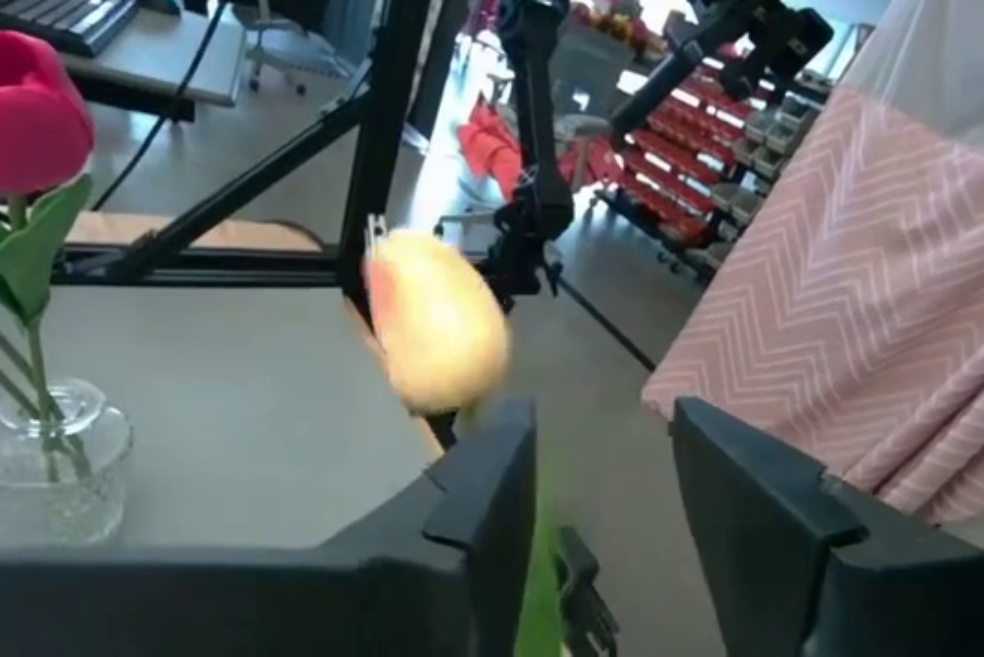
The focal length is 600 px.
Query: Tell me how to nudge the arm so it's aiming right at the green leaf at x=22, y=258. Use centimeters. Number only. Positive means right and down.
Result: -20.2, -0.8
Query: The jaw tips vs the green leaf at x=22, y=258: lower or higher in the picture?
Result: lower
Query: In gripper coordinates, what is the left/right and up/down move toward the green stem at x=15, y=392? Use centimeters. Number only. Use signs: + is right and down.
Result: -28.3, 7.6
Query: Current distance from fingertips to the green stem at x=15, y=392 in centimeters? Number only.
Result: 34.0
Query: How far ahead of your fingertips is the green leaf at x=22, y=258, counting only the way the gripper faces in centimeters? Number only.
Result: 11.2
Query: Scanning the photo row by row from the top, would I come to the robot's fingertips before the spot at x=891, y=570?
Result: yes
